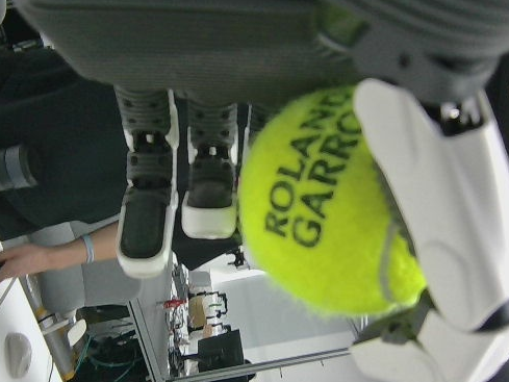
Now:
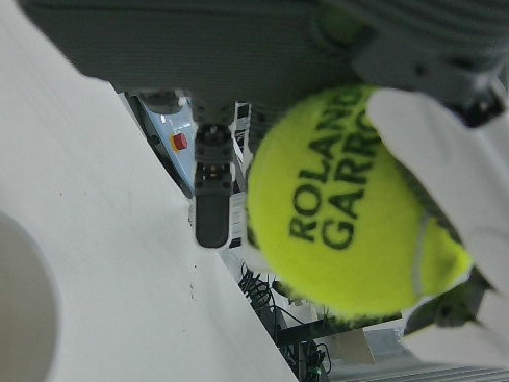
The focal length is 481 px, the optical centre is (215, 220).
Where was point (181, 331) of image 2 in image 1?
out of view
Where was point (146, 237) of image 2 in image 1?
out of view
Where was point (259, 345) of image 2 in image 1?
out of view
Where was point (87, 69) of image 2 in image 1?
on the gripper
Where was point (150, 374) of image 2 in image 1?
out of view
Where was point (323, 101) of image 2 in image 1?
moved
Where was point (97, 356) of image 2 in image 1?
out of view
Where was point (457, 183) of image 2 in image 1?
moved
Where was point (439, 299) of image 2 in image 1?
on the gripper
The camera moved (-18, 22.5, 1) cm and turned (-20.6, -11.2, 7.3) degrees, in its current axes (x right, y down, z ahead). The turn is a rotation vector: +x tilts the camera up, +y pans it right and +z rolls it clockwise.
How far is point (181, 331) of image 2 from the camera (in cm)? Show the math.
In image 1: out of view, so can't triangulate
Depth by eye ~ 58.7 cm
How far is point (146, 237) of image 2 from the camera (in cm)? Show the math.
In image 1: out of view, so can't triangulate
Depth by eye ~ 55.6 cm
